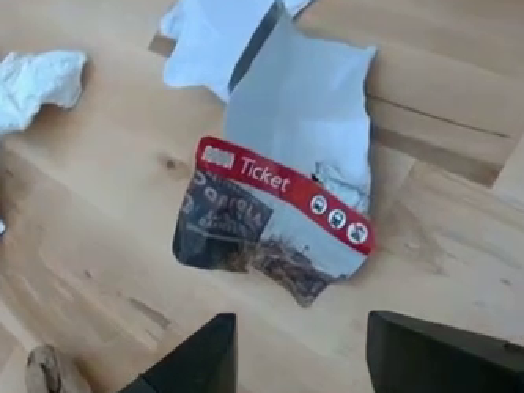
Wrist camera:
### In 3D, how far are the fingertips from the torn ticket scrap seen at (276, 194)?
11.1 centimeters

